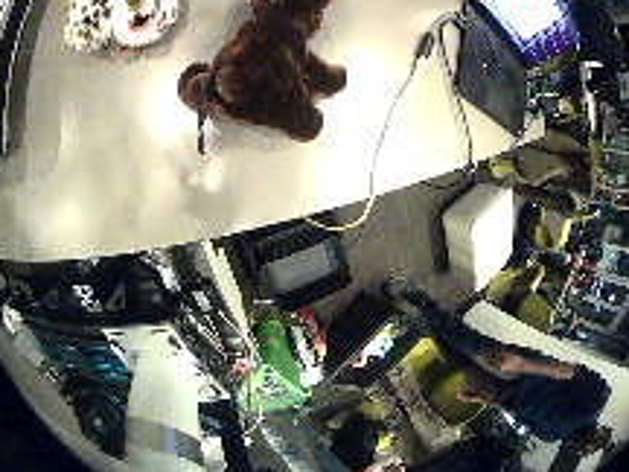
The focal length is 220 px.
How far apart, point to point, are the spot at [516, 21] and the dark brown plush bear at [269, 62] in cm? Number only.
64.6
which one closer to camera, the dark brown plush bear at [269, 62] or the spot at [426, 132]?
dark brown plush bear at [269, 62]
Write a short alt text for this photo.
Plush toys on a table in a cluttered room
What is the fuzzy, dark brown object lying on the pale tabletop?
A plush toy
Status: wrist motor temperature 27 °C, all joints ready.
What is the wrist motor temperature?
27 °C
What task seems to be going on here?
Probably handling plush toys on a table
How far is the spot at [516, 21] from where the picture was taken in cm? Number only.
20.5
